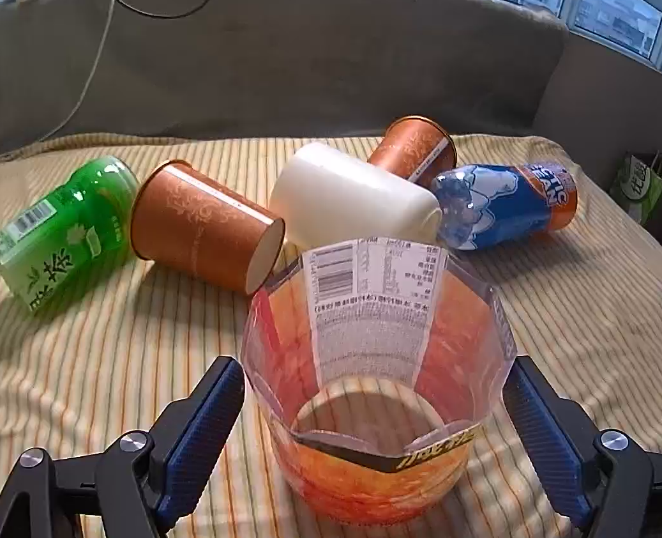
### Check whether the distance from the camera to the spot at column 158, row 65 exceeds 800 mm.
No

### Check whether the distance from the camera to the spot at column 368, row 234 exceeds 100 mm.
Yes

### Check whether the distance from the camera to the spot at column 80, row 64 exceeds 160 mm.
Yes

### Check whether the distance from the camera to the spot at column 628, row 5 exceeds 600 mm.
Yes

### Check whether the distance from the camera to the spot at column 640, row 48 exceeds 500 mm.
Yes

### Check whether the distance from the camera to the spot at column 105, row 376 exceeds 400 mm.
No

